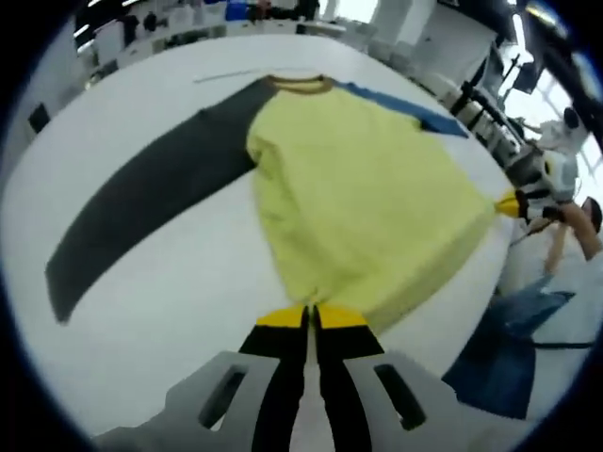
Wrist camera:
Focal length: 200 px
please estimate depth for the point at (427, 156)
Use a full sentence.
The distance from the camera to the point at (427, 156) is 26.8 cm.
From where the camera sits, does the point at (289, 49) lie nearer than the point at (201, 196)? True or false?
false
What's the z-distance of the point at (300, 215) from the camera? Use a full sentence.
In camera coordinates, the point at (300, 215) has a depth of 15.1 cm.
